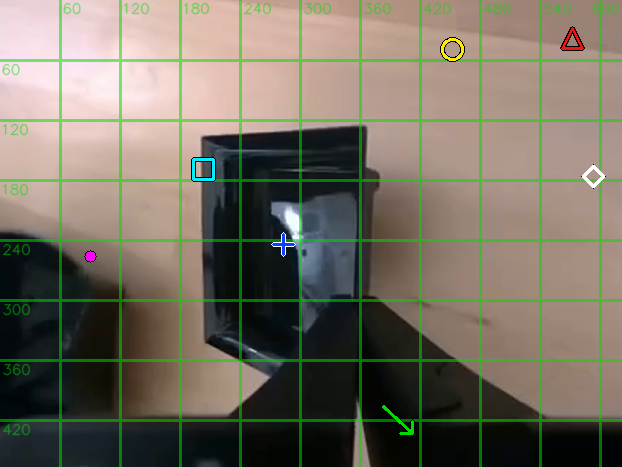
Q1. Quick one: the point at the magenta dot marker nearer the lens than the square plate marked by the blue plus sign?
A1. no

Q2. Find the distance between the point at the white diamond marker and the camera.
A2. 0.120m

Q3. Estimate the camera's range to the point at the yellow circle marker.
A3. 0.136m

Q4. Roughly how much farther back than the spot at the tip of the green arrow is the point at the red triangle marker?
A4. 0.059m

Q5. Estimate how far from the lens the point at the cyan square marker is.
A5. 0.130m

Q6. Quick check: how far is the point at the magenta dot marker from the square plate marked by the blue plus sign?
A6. 0.103m

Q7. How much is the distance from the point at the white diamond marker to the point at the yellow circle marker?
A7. 0.052m

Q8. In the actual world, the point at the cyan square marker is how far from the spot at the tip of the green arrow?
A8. 0.090m

